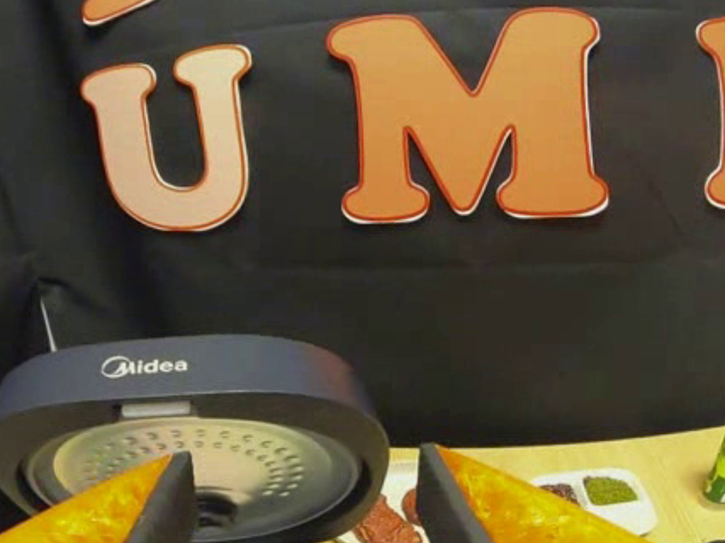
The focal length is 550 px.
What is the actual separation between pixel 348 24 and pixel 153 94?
348 mm

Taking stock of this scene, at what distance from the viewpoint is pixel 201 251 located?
832mm

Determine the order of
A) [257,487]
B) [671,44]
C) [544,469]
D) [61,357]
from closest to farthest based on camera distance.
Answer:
[61,357] < [257,487] < [671,44] < [544,469]

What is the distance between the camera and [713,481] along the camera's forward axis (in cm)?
51.7

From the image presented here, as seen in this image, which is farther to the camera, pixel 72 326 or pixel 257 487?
pixel 72 326

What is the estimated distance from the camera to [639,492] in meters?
0.579

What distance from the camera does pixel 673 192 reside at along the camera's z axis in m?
0.621

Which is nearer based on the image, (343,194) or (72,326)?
(343,194)

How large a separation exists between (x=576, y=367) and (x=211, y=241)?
59.2 cm

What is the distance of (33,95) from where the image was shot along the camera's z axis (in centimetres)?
84.3

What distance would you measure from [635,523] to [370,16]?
80.1cm

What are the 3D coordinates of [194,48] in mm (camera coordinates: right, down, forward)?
(-250, -387, 731)

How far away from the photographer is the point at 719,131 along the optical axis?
0.582m

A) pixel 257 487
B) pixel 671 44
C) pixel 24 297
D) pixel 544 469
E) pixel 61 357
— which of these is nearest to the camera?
pixel 61 357

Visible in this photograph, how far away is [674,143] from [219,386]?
65.0cm

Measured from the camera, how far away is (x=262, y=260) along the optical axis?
0.804 m

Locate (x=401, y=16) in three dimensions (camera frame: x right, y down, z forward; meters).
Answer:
(0.061, -0.377, 0.637)

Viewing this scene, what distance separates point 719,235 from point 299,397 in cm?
65.6

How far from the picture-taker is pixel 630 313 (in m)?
0.682

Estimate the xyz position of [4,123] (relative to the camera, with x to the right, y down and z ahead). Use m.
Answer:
(-0.697, -0.324, 0.853)

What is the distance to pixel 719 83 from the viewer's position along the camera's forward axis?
1.834 feet

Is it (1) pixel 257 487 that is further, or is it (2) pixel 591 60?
(2) pixel 591 60

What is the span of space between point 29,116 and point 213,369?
936 millimetres
